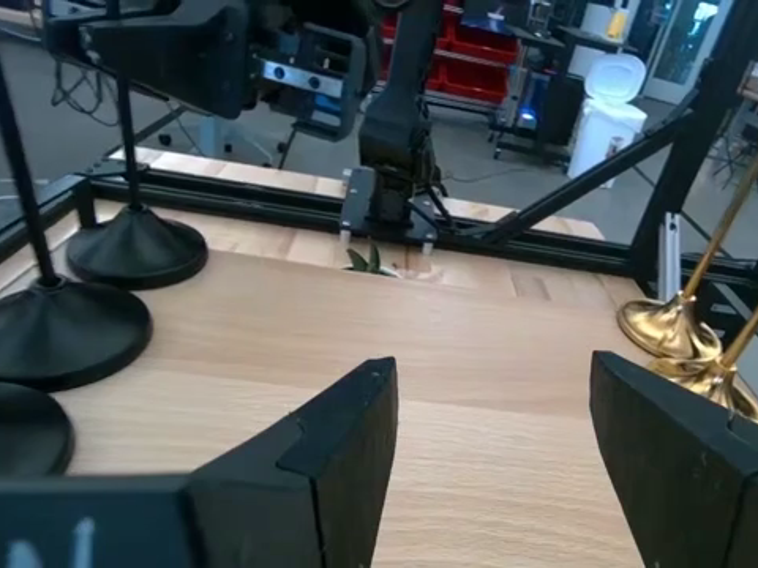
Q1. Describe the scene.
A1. A gripper's two jaws reach over a wooden tabletop, with stands along the left and right sides. A robot arm is mounted on a frame at the far edge of the table. Behind it is a workshop-like room with bins, carts and a glass door.

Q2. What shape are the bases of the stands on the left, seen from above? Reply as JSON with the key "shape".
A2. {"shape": "round"}

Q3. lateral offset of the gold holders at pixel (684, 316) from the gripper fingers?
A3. right: 137mm

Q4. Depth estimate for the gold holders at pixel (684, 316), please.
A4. 322mm

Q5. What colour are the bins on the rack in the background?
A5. Red

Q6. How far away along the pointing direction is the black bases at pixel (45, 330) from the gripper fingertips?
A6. 87mm

